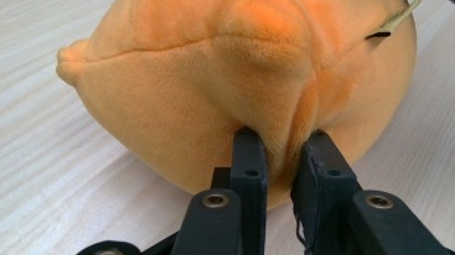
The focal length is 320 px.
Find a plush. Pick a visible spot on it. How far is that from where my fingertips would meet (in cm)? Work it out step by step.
Where the fingertips would meet: at (278, 157), depth: about 11.4 cm
Plush: at (228, 47), depth: about 8.0 cm
Forward = object depth - fingertip depth = 8.0 - 11.4 = -3.4 cm
Right of the fingertips: about -1.5 cm
Down from the fingertips: about -3.0 cm
Total distance = sqrt(forward^2 + right^2 + down^2) = sqrt((-3.4)^2 + (-1.5)^2 + (-3.0)^2) = 4.8 cm
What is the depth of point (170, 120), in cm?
9.8
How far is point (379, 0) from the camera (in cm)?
12.0
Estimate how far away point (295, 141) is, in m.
0.094
